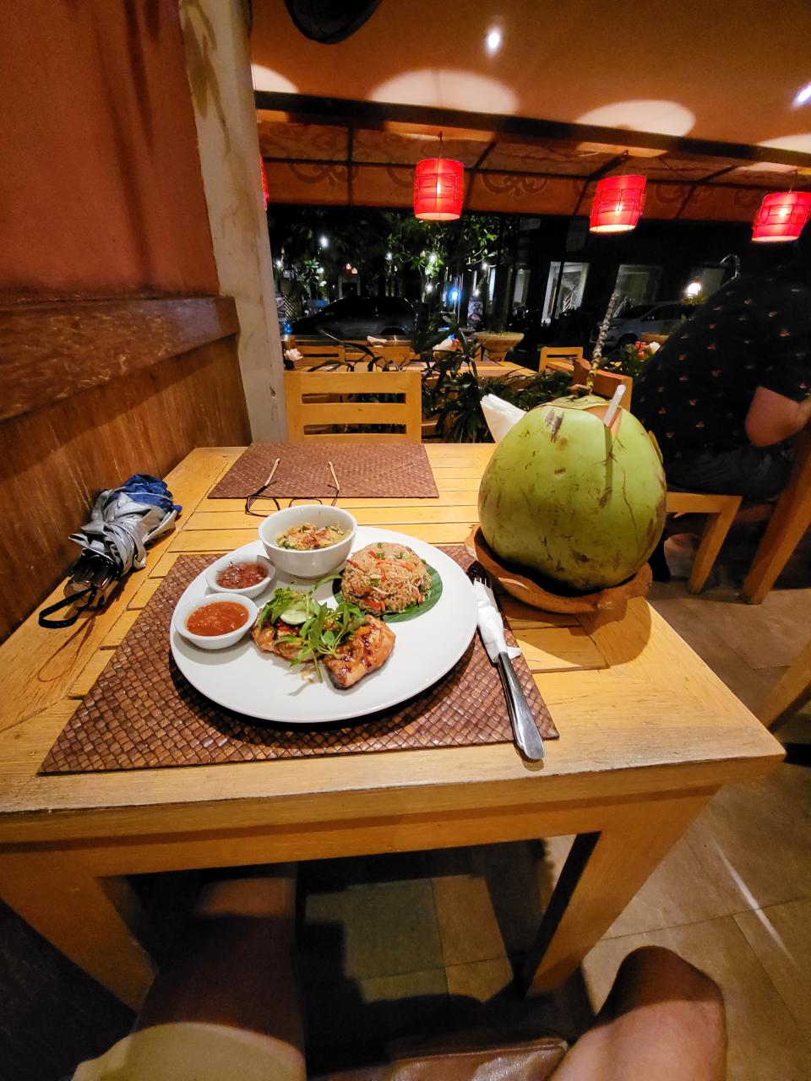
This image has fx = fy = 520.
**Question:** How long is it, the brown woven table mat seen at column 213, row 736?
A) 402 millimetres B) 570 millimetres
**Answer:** A

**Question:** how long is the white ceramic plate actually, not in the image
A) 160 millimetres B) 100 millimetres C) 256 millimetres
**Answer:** C

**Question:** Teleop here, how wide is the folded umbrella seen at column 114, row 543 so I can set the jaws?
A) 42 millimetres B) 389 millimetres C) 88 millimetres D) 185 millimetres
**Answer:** C

